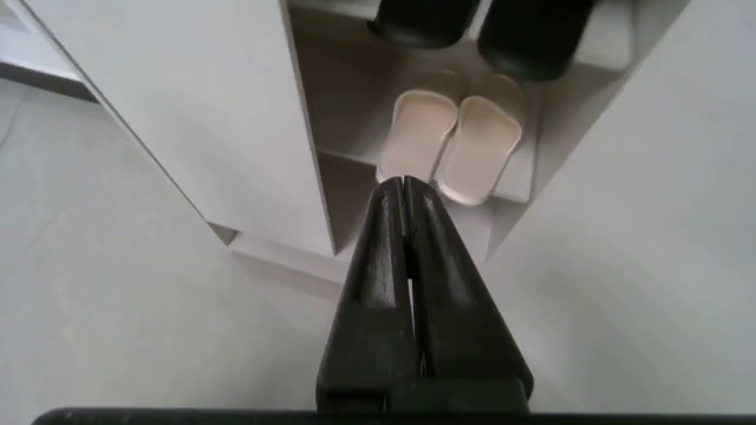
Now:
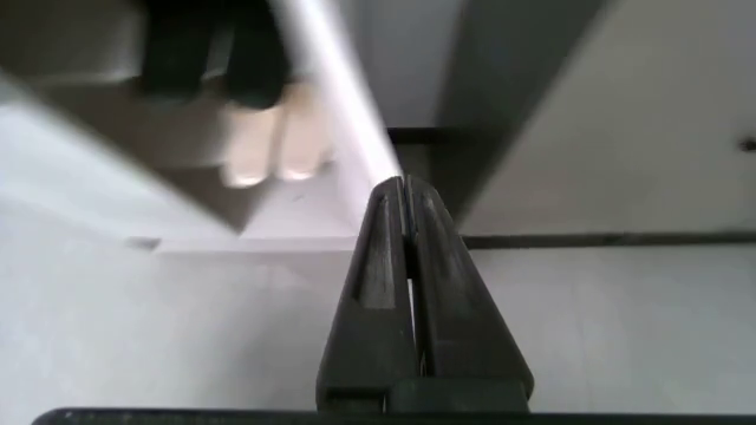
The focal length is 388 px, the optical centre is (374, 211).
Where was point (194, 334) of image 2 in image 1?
[246, 347]
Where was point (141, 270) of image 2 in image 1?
[213, 261]
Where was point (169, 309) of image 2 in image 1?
[229, 311]
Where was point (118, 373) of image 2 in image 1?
[152, 366]
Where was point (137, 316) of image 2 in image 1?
[193, 309]
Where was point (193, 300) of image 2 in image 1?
[257, 308]
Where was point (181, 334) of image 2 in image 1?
[232, 343]
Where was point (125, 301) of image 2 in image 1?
[187, 288]
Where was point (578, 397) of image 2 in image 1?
out of view
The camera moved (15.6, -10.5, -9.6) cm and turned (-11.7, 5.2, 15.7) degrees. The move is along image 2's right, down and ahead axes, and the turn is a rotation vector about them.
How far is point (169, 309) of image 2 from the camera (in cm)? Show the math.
In image 1: (229, 311)
Lens distortion: small
Without the rotation = (229, 311) rotated by (11.7, -5.2, -15.7) degrees = (217, 272)
Shift in x = 217 - 169 = 48 px
Pixels from centre = 217 - 374 = -157 px
Depth = (focal length * move right - pixels from centre * move ahead) / shift = (388 * 15.6 - (-157) * (-9.6)) / 48 = (6052.8 - 1507.2) / 48 = 4545.6 / 48 = 94.7 cm
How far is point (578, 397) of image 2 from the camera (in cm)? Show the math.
In image 1: out of view, so can't triangulate
Estimated depth ≈ 87.7 cm
